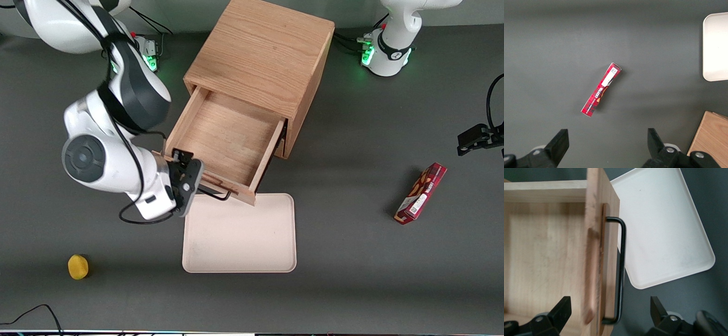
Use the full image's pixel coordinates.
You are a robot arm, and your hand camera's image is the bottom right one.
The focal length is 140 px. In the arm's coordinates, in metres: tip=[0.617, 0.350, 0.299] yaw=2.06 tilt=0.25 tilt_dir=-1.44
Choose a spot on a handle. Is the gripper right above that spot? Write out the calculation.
Handle: at (622, 258)
Going straight down, the gripper lands at: (618, 286)
Error right in the picture ≈ 0.007 m
Error up in the picture ≈ 0.041 m
Picture right, in the arm's axes = (cos(yaw), sin(yaw)) = (cos(2.06), sin(2.06)) = (-0.470, 0.883)
Picture up, in the arm's axes = (-sin(yaw), cos(yaw)) = (-0.883, -0.470)
Move = error right × picture right + error up × picture up = 0.007 × (-0.470, 0.883) + 0.041 × (-0.883, -0.470) = (-0.039, -0.013) m
Target = tip + move = (0.617, 0.350) + (-0.039, -0.013) = (0.578, 0.337) m
Distance to move = √((-0.039)² + (-0.013)²) = 0.041 m
Lined up (within 0.02 m)? 0.041 ≥ 0.02, so no
